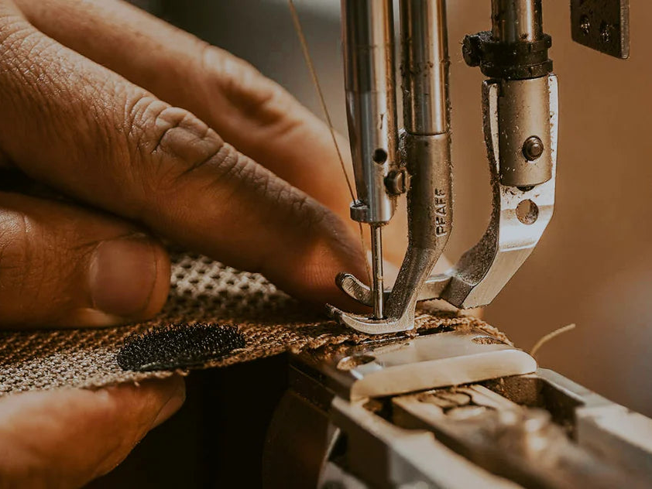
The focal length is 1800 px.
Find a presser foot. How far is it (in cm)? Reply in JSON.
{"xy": [368, 300], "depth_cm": 30.9}
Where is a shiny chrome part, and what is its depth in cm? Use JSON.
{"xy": [509, 200], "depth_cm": 28.7}
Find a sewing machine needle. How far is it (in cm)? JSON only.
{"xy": [377, 268], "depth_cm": 30.0}
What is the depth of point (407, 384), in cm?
27.5
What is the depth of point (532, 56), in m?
0.28
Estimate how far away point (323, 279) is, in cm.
32.4
